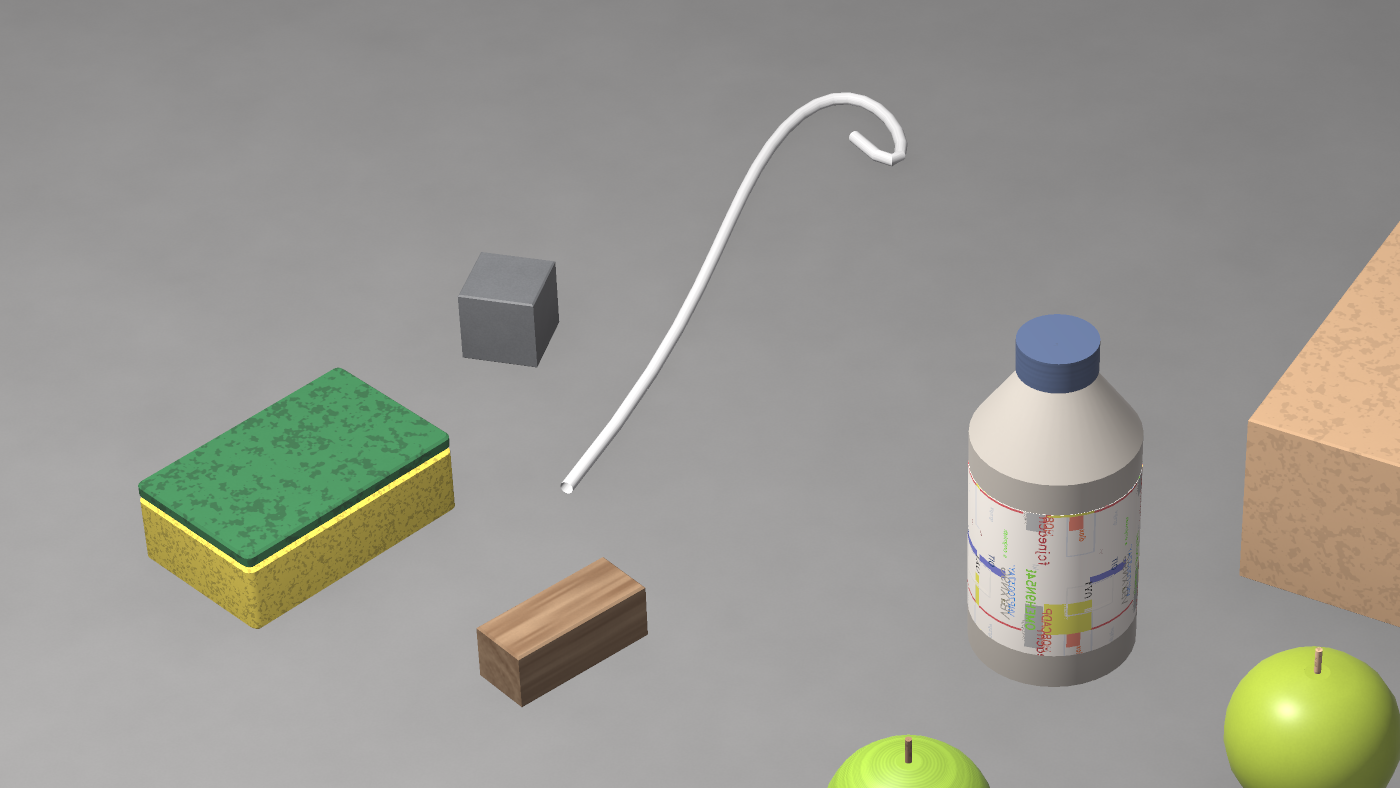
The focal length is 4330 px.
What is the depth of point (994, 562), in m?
1.572
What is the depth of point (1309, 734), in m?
1.497
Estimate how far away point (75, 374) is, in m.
1.769
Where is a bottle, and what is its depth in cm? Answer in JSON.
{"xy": [1054, 513], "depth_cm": 154.6}
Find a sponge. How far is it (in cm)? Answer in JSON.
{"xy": [297, 496], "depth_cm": 164.0}
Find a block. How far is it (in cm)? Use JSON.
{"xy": [508, 309], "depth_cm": 174.7}
